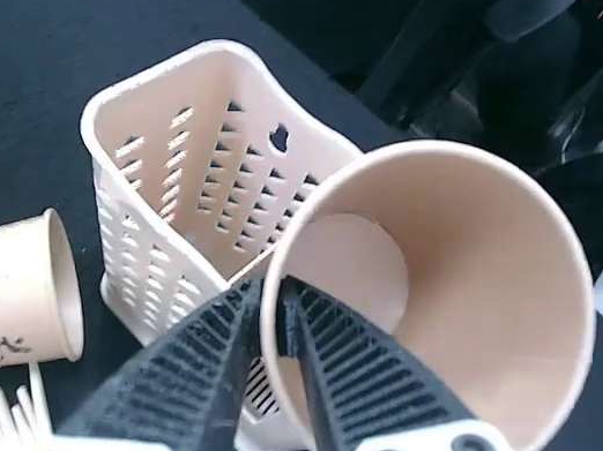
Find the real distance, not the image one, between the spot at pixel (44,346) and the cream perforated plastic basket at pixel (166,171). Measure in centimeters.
9.3
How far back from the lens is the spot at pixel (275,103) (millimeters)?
201
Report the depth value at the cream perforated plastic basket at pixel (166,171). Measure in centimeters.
23.5
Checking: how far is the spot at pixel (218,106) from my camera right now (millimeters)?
221
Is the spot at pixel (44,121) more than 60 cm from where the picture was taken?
no
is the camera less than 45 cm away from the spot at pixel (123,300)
yes
